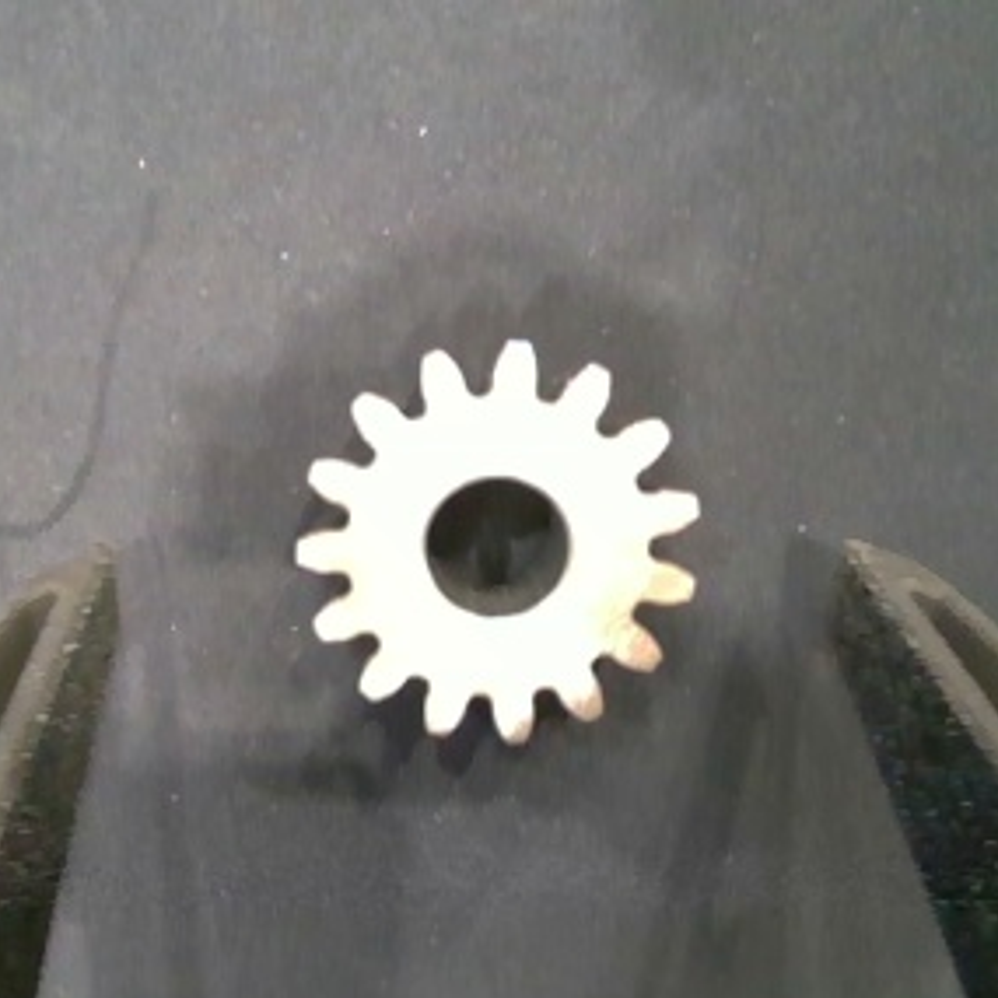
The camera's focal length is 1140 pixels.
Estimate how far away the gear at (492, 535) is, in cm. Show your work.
Physical span ≈ 3.6 cm
Edges: (371, 396), (599, 657)
Apparent span = √((599 - 371)² + (657 - 396)²) = 347 px
Depth = focal length × physical span / apparent span = 1140 × 3.6 / 347 = 11.8 cm
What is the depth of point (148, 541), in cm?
14.6
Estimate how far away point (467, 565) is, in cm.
14.2
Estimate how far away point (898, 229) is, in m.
0.13
